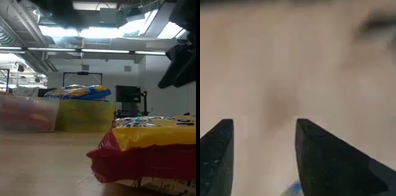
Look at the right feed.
Tell me which of the surface at (308, 154) and the surface at (366, 0) is more distant from the lens. Return JSON.
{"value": "surface at (366, 0)"}
What's the distance to the surface at (243, 76) from the camera position? Give it in cm. Round it. Return JSON.
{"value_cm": 49}
Distance of the surface at (288, 69) from the lens? Give it in cm. Round it. Return JSON.
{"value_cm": 49}
Work out how far the surface at (294, 61) is from the camera's viewpoint. Give it in cm. Round it. Return JSON.
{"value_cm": 50}
Tell me how far into the scene the surface at (280, 3) sits, measured from the camera. Give it in cm. Round it. Return JSON.
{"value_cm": 59}
Camera distance of the surface at (311, 36)? Give it in cm. Round it. Return JSON.
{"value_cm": 53}
